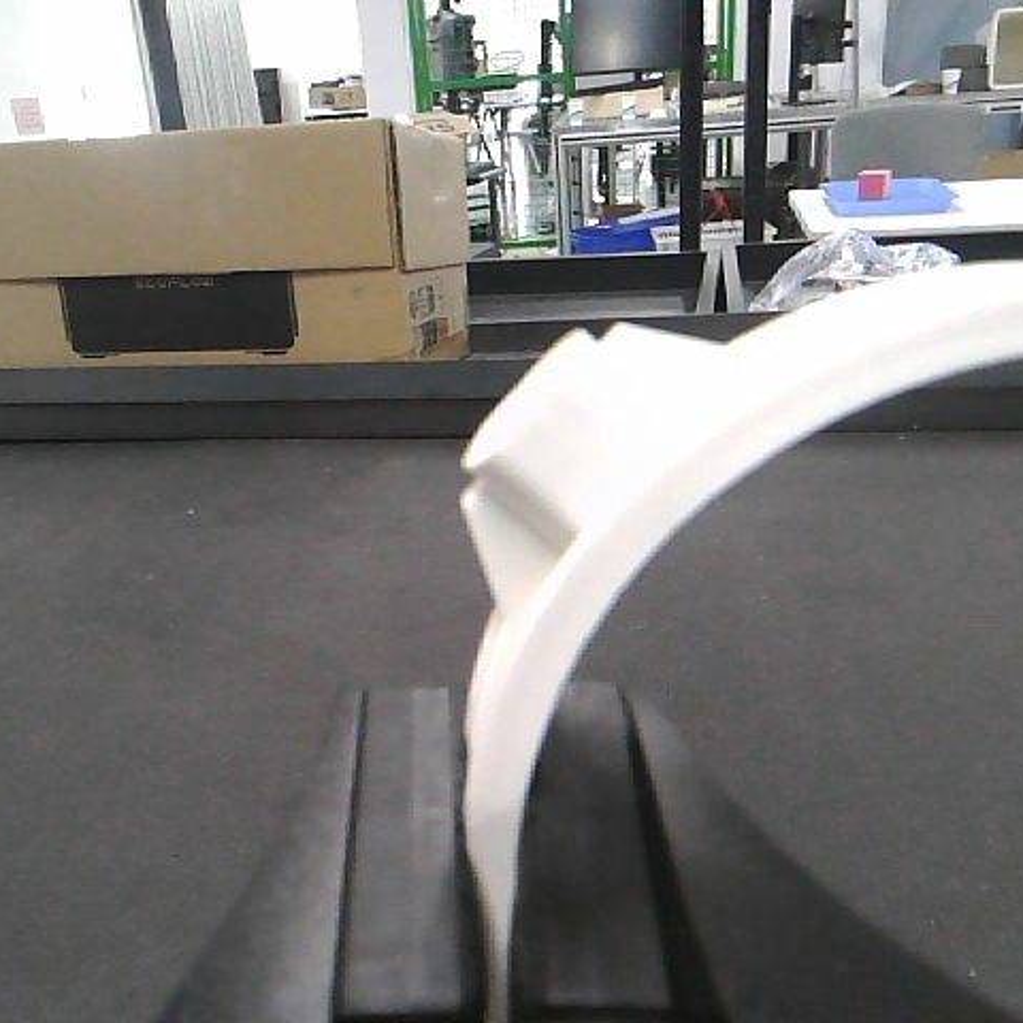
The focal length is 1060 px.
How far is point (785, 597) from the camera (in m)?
0.688
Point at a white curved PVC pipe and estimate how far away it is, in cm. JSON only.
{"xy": [629, 427], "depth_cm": 8.7}
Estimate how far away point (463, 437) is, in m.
1.005
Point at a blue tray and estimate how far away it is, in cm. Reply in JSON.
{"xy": [913, 192], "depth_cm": 214.5}
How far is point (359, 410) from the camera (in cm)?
102.5
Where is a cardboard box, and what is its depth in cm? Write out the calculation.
Location: (284, 244)
Opposite edges: (200, 133), (208, 361)
Span in the image = √((208 − 200)² + (361 − 133)²) = 228 px
Real span ≈ 21.6 cm
Depth = focal length × real span ÷ span in the image = 1060 × 21.6 ÷ 228 = 100.4 cm
